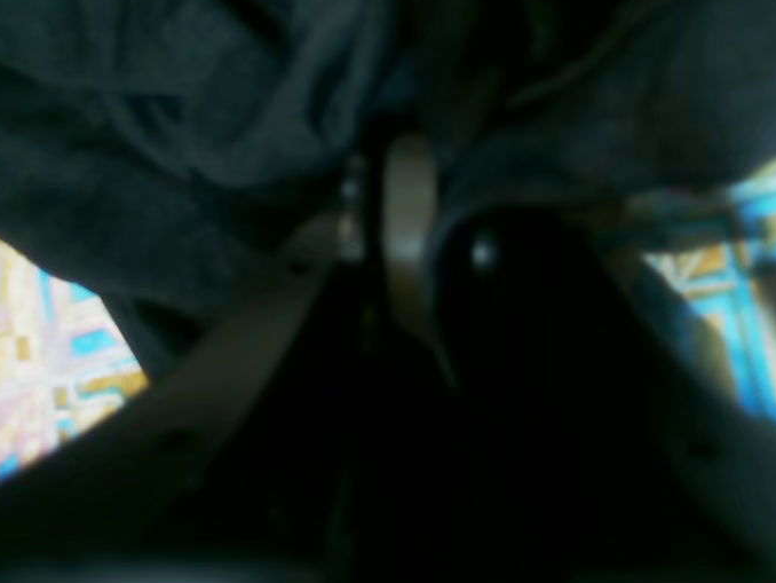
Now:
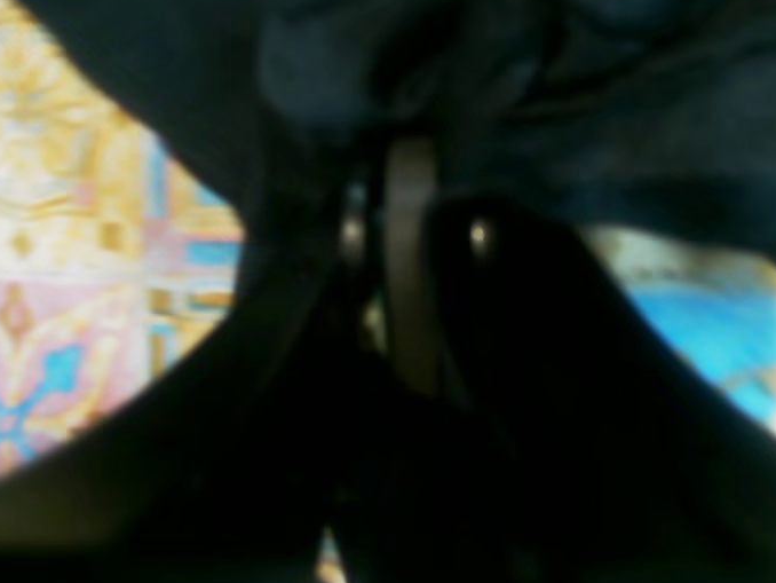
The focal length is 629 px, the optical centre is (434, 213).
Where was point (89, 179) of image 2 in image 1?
[4, 302]
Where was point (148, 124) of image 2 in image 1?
[20, 244]
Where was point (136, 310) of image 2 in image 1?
[46, 410]
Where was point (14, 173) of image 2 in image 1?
out of view
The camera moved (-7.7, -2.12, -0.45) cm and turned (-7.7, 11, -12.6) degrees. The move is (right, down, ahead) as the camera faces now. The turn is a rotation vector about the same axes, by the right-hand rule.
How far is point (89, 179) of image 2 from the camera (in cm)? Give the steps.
Match in image 1: (4, 302)
Lens distortion: small
With the camera's turn undone = (4, 302) rotated by (7.7, -11, 12.6) degrees = (-204, 98)
Parallax in x = -204 − 89 = -293 px
Pixels from centre = -204 − 434 = -638 px
Depth = (focal length × move right − pixels from centre × move ahead) ÷ parallax = (629 × (-7.7) − (-638) × (-0.45)) ÷ (-293) = (-4843.3 − 287.1) ÷ (-293) = -5130.4 ÷ (-293) = 17.5 cm
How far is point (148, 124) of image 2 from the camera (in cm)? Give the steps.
Match in image 1: (20, 244)
Lens distortion: small
With the camera's turn undone = (20, 244) rotated by (7.7, -11, 12.6) degrees = (-174, 35)
Parallax in x = -174 − 148 = -322 px
Pixels from centre = -174 − 434 = -608 px
Depth = (focal length × move right − pixels from centre × move ahead) ÷ parallax = (629 × (-7.7) − (-608) × (-0.45)) ÷ (-322) = (-4843.3 − 273.6) ÷ (-322) = -5116.9 ÷ (-322) = 15.9 cm
